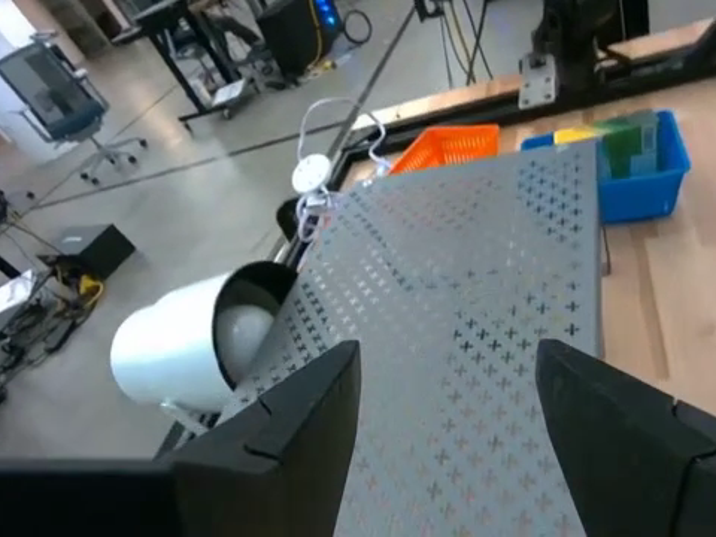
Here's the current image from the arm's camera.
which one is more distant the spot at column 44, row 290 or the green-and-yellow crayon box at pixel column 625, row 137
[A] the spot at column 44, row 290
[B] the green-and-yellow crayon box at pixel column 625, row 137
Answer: [A] the spot at column 44, row 290
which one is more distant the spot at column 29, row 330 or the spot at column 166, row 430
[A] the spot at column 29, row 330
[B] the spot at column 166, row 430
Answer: [A] the spot at column 29, row 330
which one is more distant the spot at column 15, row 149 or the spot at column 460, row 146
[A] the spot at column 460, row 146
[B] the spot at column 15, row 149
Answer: [B] the spot at column 15, row 149
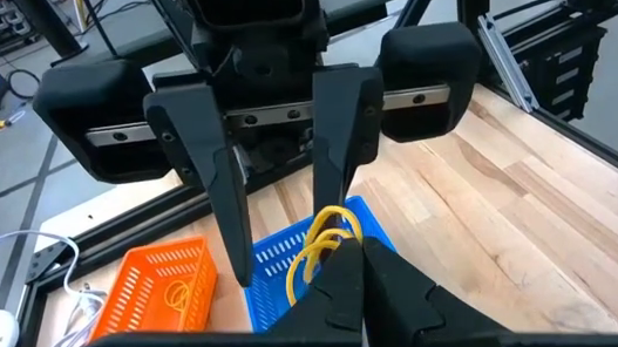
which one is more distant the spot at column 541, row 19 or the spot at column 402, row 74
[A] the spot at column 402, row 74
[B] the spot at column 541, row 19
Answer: [B] the spot at column 541, row 19
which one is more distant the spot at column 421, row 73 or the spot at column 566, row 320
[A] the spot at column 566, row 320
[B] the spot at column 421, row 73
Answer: [A] the spot at column 566, row 320
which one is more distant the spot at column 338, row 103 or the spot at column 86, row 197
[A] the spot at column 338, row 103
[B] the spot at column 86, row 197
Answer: [B] the spot at column 86, row 197
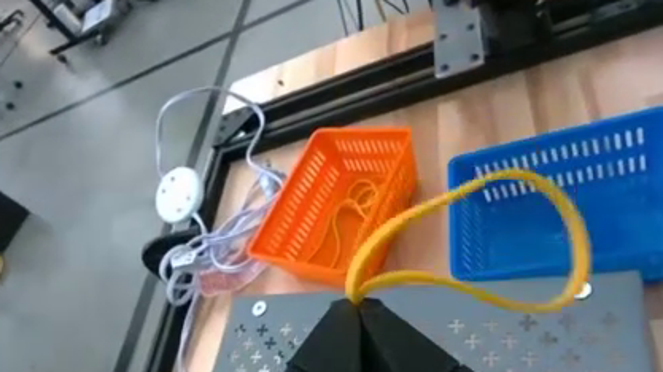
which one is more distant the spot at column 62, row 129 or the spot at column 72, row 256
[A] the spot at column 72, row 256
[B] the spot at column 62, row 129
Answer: [B] the spot at column 62, row 129
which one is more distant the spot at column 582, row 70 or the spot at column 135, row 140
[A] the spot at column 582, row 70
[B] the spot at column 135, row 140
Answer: [B] the spot at column 135, row 140
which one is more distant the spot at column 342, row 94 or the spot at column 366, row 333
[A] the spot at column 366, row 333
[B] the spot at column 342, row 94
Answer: [B] the spot at column 342, row 94
